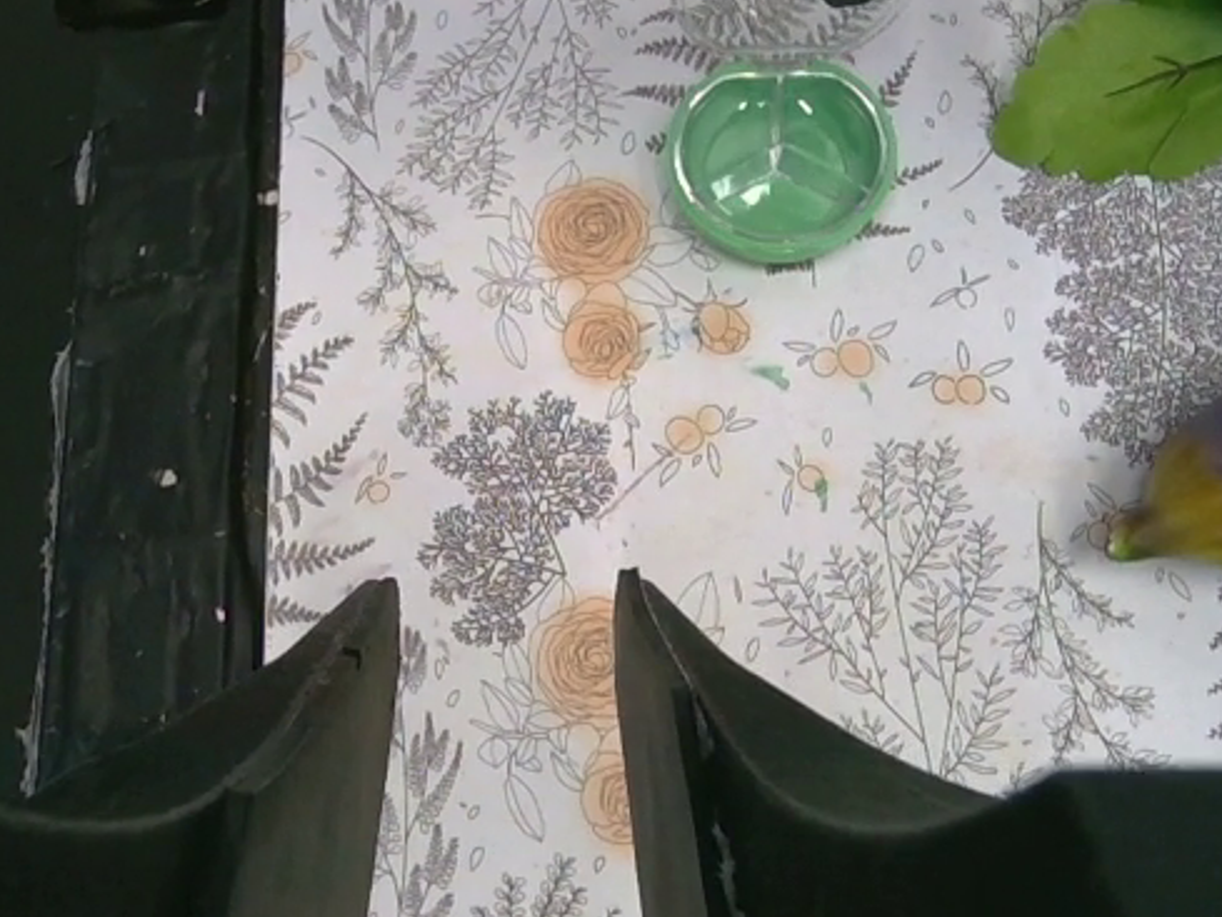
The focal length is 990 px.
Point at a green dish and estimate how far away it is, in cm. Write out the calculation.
Pixel: (783, 153)
Edges: (670, 163), (895, 163)
Span in the image = 895 - 670 = 225 px
Real span: about 7.1 cm
Depth = focal length * real span / span in the image = 990 * 7.1 / 225 = 31.2 cm
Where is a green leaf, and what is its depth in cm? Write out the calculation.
Pixel: (1140, 88)
Edges: (1136, 173), (1165, 8)
Span in the image = sqrt((1165 - 1136)^2 + (173 - 8)^2) = 168 px
Real span: about 5.1 cm
Depth = focal length * real span / span in the image = 990 * 5.1 / 168 = 30.1 cm
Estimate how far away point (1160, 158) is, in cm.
31.7
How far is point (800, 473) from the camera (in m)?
0.309
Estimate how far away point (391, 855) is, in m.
0.296
